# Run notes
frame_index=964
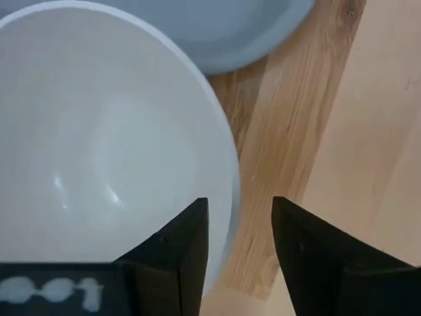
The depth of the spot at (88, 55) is 13.6 cm.
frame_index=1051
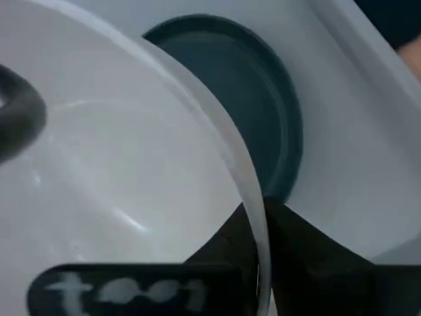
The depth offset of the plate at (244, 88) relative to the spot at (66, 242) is 7.4 cm.
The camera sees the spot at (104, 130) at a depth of 13.9 cm.
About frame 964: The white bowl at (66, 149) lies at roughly 16.8 cm from the camera.
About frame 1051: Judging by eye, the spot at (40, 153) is 14.9 cm from the camera.
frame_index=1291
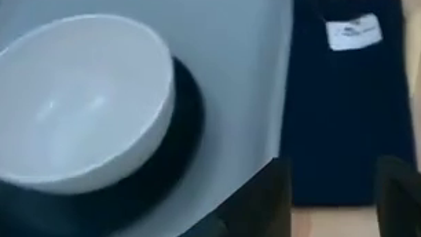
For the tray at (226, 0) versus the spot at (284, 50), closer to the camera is the spot at (284, 50).
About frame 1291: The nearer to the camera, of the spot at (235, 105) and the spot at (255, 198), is the spot at (255, 198).
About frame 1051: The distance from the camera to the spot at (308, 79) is 21.1 cm.
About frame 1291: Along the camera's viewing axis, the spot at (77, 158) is 40.7 cm out.
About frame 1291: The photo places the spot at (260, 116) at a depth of 39.4 cm.
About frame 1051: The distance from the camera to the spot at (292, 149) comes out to 20.4 cm.
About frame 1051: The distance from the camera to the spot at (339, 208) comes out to 21.0 cm.
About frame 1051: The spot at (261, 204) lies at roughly 9.4 cm from the camera.
